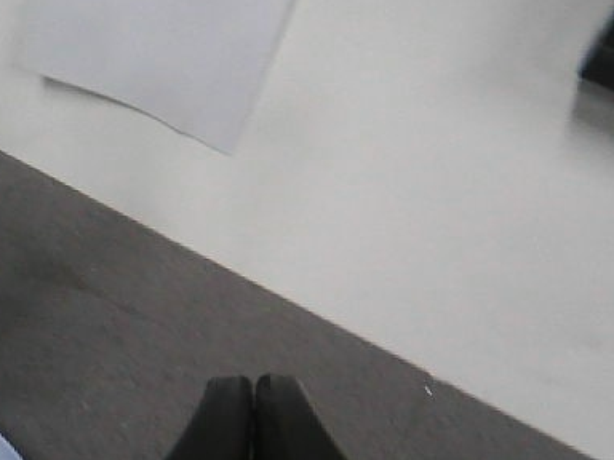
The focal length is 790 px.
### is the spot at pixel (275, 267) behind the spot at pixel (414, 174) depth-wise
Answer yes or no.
Yes.

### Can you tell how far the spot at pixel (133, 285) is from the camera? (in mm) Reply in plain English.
Roughly 696mm.

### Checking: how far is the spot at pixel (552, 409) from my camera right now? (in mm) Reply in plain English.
Roughly 654mm.

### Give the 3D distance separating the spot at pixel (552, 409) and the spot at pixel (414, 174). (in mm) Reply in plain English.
221mm

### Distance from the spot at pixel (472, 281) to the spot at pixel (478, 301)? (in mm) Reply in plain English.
Roughly 17mm in a straight line.

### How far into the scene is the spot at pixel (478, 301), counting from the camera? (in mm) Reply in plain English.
About 653mm from the camera.

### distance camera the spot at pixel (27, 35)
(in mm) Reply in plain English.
Looks like 725mm.

